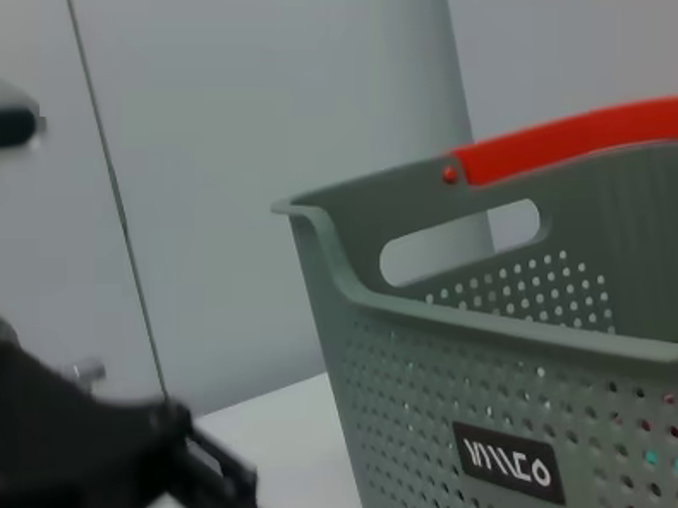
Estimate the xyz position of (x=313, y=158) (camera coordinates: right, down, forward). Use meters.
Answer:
(-0.023, -0.086, 0.933)

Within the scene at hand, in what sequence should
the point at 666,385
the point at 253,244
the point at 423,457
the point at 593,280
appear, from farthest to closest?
the point at 253,244 → the point at 593,280 → the point at 423,457 → the point at 666,385

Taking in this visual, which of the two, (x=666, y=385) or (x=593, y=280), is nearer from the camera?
(x=666, y=385)

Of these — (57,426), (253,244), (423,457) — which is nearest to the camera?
(57,426)

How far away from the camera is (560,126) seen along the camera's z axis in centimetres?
61.6

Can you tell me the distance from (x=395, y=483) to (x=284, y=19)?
53.4 cm

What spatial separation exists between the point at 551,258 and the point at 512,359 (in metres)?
0.257

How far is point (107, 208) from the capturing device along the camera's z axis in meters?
0.857

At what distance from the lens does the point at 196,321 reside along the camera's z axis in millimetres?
900

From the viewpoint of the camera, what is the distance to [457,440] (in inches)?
16.41

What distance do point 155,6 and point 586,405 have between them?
62.0 cm

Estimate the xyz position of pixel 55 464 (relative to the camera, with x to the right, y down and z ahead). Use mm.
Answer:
(-100, 74, 366)

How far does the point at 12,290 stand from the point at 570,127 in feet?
1.519

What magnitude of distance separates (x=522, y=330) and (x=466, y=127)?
66.4 centimetres

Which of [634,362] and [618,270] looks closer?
[634,362]

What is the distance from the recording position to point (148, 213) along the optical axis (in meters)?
0.873

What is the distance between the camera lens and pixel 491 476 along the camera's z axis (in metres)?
0.403

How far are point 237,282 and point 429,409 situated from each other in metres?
0.501

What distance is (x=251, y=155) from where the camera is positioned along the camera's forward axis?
0.908 metres

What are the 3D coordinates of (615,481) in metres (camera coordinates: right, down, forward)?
(0.088, 0.072, 0.345)

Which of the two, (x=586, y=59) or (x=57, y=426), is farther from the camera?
(x=586, y=59)

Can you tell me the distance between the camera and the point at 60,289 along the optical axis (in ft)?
2.776

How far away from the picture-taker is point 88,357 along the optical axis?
33.94 inches
